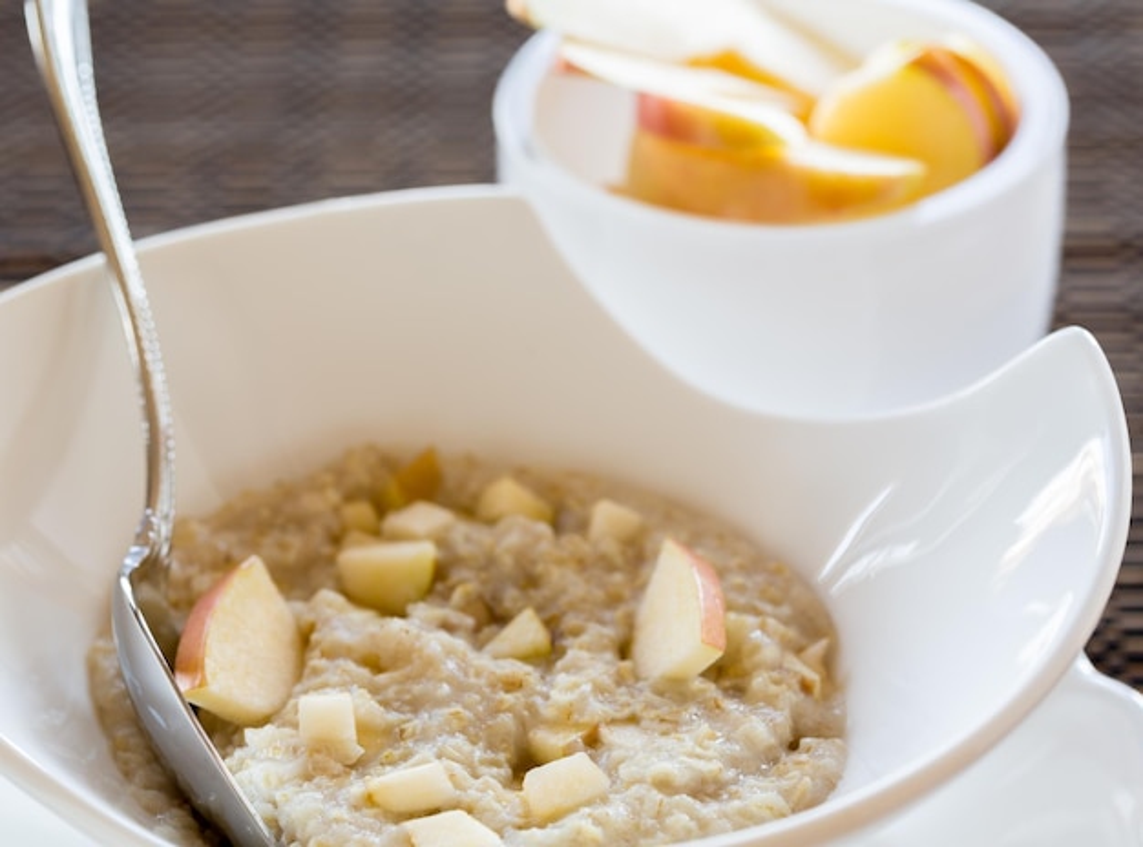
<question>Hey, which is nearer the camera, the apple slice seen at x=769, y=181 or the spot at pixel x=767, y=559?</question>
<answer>the spot at pixel x=767, y=559</answer>
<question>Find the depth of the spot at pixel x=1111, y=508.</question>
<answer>~33.9 cm</answer>
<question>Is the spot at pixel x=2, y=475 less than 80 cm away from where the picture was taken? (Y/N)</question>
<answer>Y</answer>
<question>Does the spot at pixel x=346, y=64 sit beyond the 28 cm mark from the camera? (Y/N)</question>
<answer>Y</answer>
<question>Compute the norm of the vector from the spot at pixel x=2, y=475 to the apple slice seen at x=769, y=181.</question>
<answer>~15.2 cm</answer>
